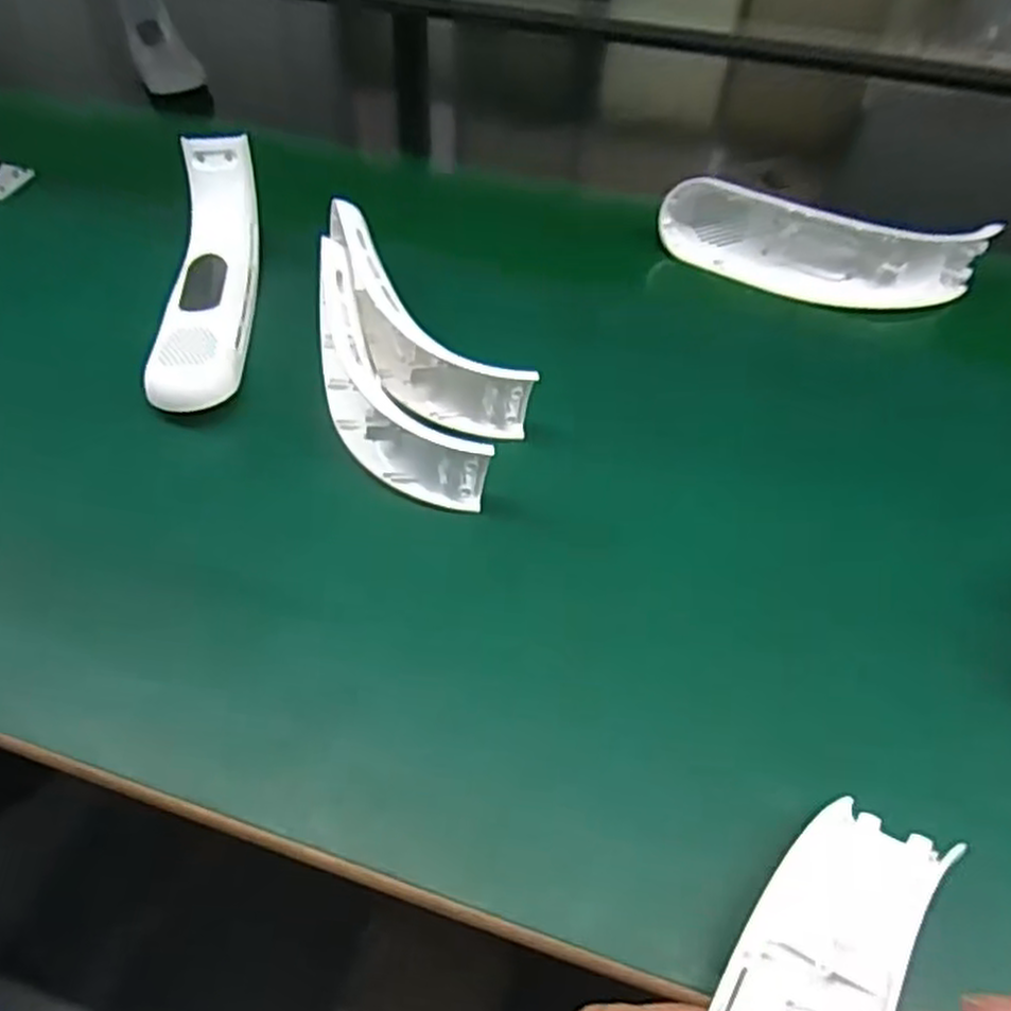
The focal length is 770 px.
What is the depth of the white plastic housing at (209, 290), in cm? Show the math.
Opposite edges: (232, 135), (187, 414)
Real size: about 17.2 cm
Size in pixels = sqrt((232 - 187)^2 + (414 - 135)^2) = 283 px
Depth = focal length * real size / size in pixels = 770 * 17.2 / 283 = 46.8 cm
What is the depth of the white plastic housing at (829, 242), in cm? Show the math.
Opposite edges: (656, 225), (972, 275)
Real size: about 20.7 cm
Size in pixels = sqrt((972 - 656)^2 + (275 - 225)^2) = 320 px
Depth = focal length * real size / size in pixels = 770 * 20.7 / 320 = 49.8 cm
